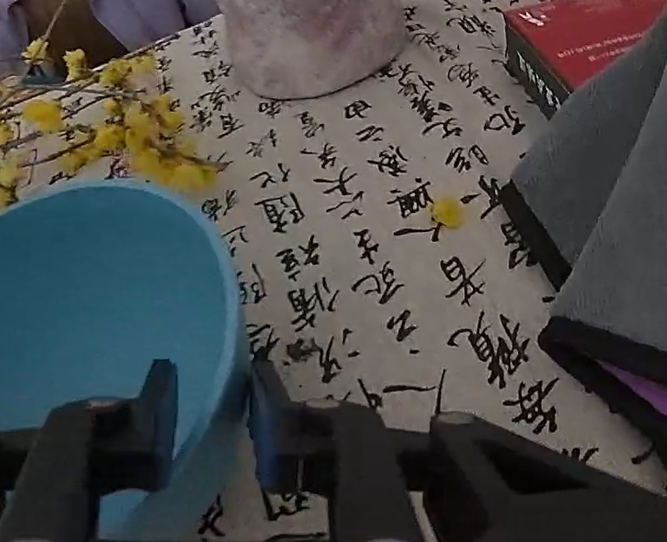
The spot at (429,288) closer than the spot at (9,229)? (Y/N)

N

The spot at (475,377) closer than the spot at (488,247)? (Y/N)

Y

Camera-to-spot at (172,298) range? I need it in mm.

184 mm

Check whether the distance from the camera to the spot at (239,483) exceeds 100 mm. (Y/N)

Y

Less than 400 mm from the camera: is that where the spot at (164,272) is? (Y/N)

Y

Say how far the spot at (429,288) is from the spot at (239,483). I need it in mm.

98 mm

